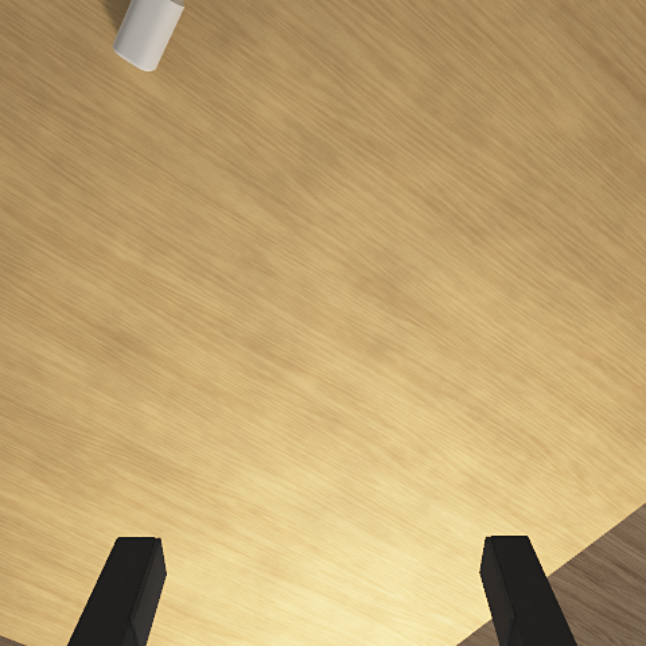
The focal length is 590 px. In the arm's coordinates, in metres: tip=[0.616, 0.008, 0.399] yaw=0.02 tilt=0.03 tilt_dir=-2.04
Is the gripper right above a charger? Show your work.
Charger: at (147, 31)
Spot straight below the gripper: (332, 172)
Error right in the image: about -0.102 m
Error up in the image: about 0.081 m
Image right, in the arm's axes = (cos(yaw), sin(yaw)) = (cos(0.02), sin(0.02)) = (1.000, 0.020)
Image up, in the arm's axes = (-sin(yaw), cos(yaw)) = (-0.020, 1.000)
Move = error right * image right + error up * image up = -0.102 * (1.000, 0.020) + 0.081 * (-0.020, 1.000) = (-0.104, 0.079) m
Goal = tip + move = (0.616, 0.008) + (-0.104, 0.079) = (0.512, 0.087) m
Length of the move = sqrt((-0.104)^2 + 0.079^2) = 0.131 m
Lined up (within 0.02 m)? 0.131 >= 0.02, so no
